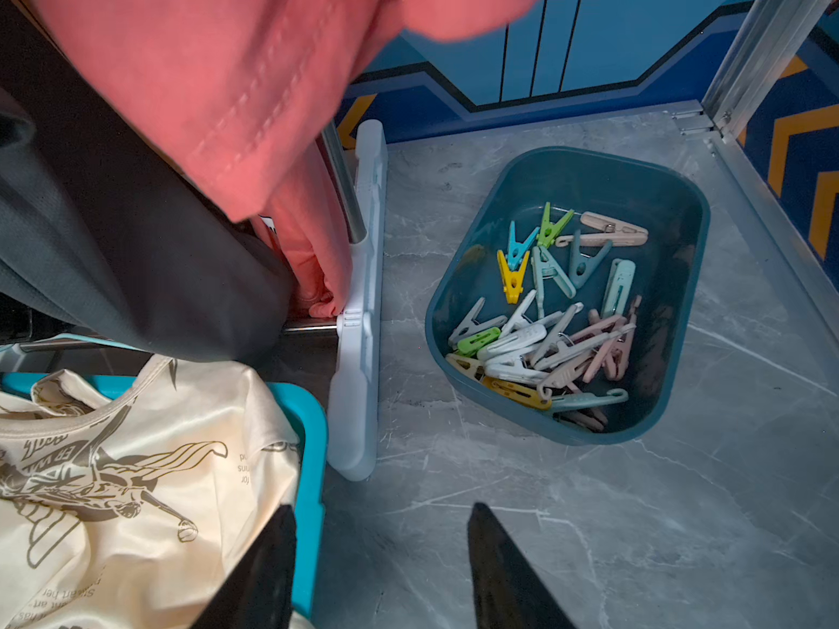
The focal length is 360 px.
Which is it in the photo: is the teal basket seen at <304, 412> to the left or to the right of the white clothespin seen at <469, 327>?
left

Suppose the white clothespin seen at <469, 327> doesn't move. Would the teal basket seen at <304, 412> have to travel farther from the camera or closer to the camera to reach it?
farther

